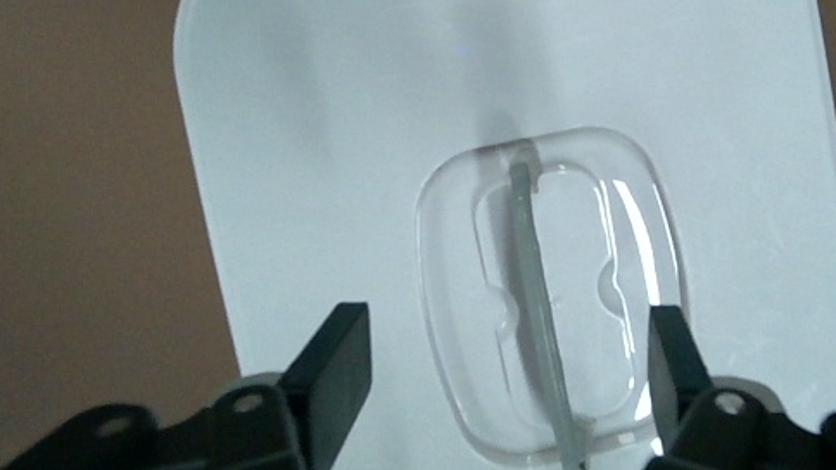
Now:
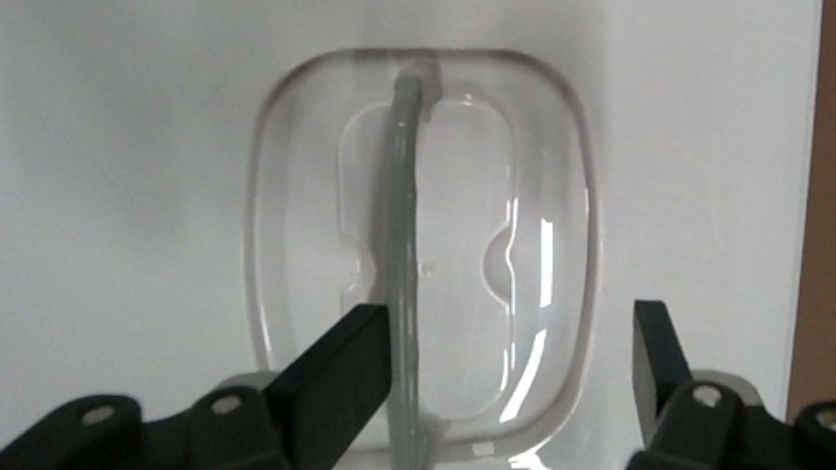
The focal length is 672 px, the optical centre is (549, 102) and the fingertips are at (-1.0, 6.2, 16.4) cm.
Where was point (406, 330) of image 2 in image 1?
[551, 350]
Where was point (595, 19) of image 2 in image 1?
[644, 90]
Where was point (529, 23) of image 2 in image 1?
[596, 103]
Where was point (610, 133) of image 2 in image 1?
[675, 173]
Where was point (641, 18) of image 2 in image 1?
[679, 81]
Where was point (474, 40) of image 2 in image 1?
[558, 125]
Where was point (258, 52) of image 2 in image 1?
[407, 165]
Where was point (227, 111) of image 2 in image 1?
[393, 212]
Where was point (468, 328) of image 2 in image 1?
[596, 343]
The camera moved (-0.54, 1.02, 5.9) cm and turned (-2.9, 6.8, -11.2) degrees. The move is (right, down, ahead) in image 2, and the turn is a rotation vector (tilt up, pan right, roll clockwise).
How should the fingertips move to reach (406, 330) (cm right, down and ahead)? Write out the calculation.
Match in image 1: (551, 350)
Lens distortion: small
Without the rotation = (551, 350) rotated by (2.9, -6.8, 11.2) degrees = (427, 303)
Shift in y = 303 − 330 = -27 px
Pixels from centre = 303 − 102 = 201 px
Depth = (focal length × move down − pixels from centre × move ahead) ÷ shift = (672 × 1.02 − 201 × 5.9) ÷ (-27) = (685.44 − 1185.9) ÷ (-27) = -500.46 ÷ (-27) = 18.5 cm
Right of the camera = (x − centre x) × depth ÷ focal length = (406 − 549) × 18.5 ÷ 672 = -3.9 cm
Down from the camera = (y − centre y) × depth ÷ focal length = (330 − 102) × 18.5 ÷ 672 = 6.3 cm
From the fingertips = (right, down, depth) − fingertips = (-3.9, 6.3, 18.5) − (-1.0, 6.2, 16.4) = (-2.9, 0.1, 2.1) cm
Would closing now pinch that exact spot? no
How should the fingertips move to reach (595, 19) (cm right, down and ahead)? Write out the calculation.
Match in image 1: (644, 90)
Lens distortion: small
Without the rotation = (644, 90) rotated by (2.9, -6.8, 11.2) degrees = (568, 67)
Shift in y = 67 − 19 = 48 px
Pixels from centre = 67 − 102 = -35 px
Depth = (focal length × move down − pixels from centre × move ahead) ÷ shift = (672 × 1.02 − (-35) × 5.9) ÷ 48 = (685.44 − (-206.5)) ÷ 48 = 891.94 ÷ 48 = 18.6 cm
Right of the camera = (x − centre x) × depth ÷ focal length = (595 − 549) × 18.6 ÷ 672 = 1.3 cm
Down from the camera = (y − centre y) × depth ÷ focal length = (19 − 102) × 18.6 ÷ 672 = -2.3 cm
From the fingertips = (right, down, depth) − fingertips = (1.3, -2.3, 18.6) − (-1.0, 6.2, 16.4) = (2.3, -8.5, 2.2) cm
Would closing now pinch that exact spot? no
